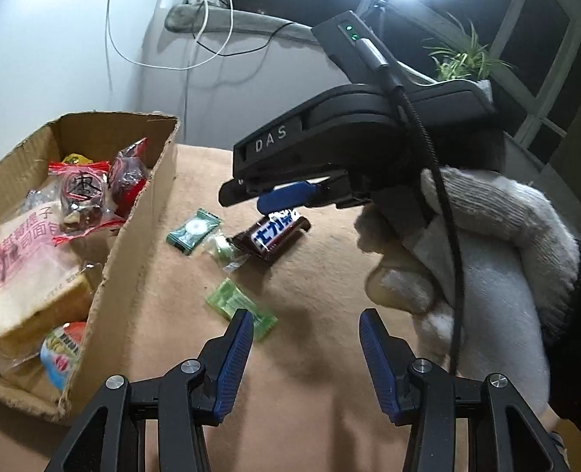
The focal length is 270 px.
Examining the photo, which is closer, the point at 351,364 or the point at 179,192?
the point at 351,364

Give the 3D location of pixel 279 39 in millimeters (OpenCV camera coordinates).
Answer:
(-35, -485, 527)

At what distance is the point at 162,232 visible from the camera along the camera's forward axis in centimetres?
20.6

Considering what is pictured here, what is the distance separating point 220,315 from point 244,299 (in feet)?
0.07

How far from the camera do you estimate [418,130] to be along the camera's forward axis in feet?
0.27

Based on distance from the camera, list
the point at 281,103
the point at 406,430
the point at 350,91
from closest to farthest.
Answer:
the point at 350,91 → the point at 406,430 → the point at 281,103

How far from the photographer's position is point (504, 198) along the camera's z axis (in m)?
0.08

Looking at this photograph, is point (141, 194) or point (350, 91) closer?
point (350, 91)

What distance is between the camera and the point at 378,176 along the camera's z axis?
11.7 cm

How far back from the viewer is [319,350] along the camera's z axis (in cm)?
17.1

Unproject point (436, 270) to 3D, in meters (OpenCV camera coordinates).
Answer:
(0.062, 0.015, 0.102)

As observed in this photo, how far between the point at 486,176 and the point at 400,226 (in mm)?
47

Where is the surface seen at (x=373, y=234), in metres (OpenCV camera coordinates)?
(0.042, -0.001, 0.130)

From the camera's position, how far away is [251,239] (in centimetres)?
20.5

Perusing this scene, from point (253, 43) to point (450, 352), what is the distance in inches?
27.70

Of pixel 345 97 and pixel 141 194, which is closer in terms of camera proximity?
pixel 345 97

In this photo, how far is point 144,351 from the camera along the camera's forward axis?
135 millimetres

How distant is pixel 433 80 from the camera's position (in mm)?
608

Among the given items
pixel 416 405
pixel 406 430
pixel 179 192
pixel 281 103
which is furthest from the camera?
pixel 281 103

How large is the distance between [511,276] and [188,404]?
12.5 centimetres

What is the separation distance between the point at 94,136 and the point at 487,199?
33.3 cm

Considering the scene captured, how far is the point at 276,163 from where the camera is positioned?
0.12 meters

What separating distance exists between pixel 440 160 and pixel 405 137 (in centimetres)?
1.7
